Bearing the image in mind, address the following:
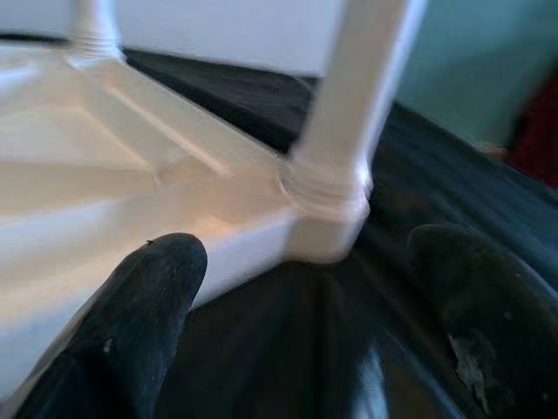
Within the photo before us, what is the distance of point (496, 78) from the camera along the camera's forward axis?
82.8 cm

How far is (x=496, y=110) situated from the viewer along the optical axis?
2.838 feet

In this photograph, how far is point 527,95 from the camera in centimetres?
87.8

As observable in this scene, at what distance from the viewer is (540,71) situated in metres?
0.86

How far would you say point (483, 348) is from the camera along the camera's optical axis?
7.1cm

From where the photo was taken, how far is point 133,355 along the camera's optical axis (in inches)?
2.47

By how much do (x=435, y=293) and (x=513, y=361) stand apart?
0.085ft

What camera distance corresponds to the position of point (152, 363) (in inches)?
2.71

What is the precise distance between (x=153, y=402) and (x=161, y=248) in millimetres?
32

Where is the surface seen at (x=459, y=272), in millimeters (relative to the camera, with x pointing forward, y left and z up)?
(80, -41, -15)

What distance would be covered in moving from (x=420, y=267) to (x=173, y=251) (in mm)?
65

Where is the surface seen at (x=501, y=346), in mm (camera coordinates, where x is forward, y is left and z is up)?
(66, -42, -27)

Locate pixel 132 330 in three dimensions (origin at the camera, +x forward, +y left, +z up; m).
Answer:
(0.063, 0.027, -0.023)

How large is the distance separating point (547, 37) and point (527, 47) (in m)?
0.06

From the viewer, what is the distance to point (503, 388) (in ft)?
0.21

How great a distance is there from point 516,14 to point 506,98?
0.598ft

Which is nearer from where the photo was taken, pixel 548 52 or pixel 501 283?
pixel 501 283

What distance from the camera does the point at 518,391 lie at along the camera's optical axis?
0.06 meters

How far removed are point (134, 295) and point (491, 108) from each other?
996 mm
